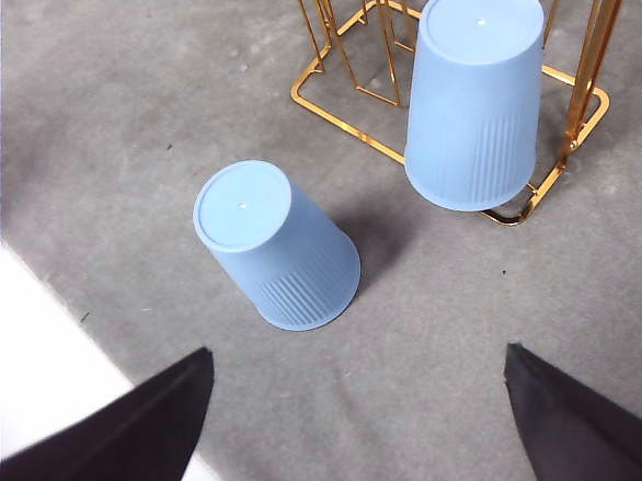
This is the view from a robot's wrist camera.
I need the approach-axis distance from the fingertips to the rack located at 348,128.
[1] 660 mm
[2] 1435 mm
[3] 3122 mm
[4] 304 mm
[4] 304 mm
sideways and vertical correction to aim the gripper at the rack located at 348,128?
9 mm to the left; 14 mm up
